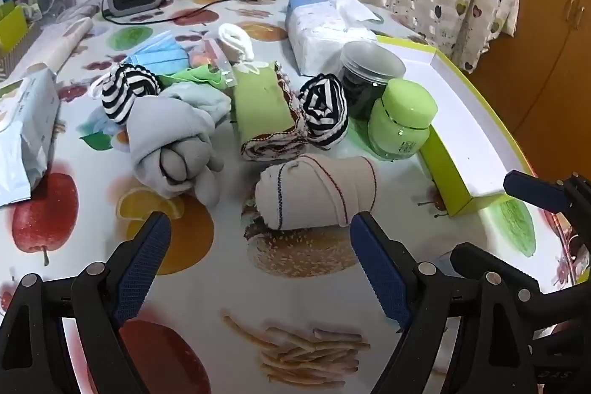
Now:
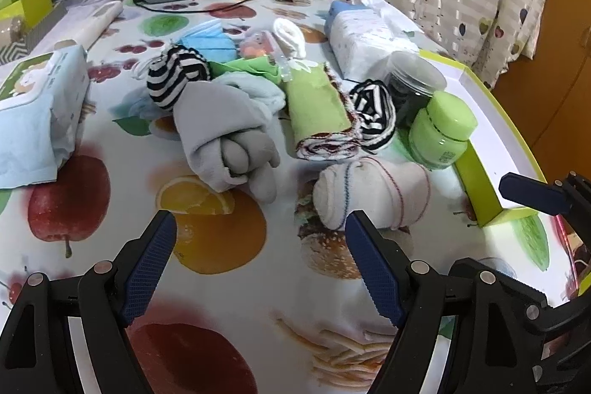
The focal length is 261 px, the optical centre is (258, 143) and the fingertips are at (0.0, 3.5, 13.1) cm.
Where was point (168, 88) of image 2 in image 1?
[120, 105]
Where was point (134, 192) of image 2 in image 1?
[97, 203]
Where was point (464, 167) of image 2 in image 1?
[429, 155]
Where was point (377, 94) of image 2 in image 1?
[328, 89]
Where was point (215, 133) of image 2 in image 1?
[155, 144]
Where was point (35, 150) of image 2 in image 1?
[12, 173]
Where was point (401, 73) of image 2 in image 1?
[353, 65]
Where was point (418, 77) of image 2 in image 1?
[371, 67]
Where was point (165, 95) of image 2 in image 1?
[118, 111]
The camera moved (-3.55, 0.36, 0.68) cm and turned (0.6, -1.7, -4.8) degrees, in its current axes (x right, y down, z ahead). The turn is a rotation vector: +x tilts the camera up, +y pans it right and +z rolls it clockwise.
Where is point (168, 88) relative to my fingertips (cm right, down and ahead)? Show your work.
Same point in image 1: (120, 105)
Lens distortion: too large to triangulate
Estimated depth ≈ 18.2 cm
Right of the camera ≈ -6.7 cm
Down from the camera ≈ -4.1 cm
From the fingertips = (right, down, depth) - fingertips = (-6.7, -4.1, 18.2) - (0.0, 3.5, 13.1) = (-6.7, -7.6, 5.1) cm
Between the fingers? no
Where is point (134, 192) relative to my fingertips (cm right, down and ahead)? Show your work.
Same point in image 1: (97, 203)
Lens distortion: too large to triangulate
Estimated depth ≈ 17.0 cm
Right of the camera ≈ -8.9 cm
Down from the camera ≈ 3.5 cm
From the fingertips = (right, down, depth) - fingertips = (-8.9, 3.5, 17.0) - (0.0, 3.5, 13.1) = (-8.9, 0.0, 3.9) cm
Between the fingers? no
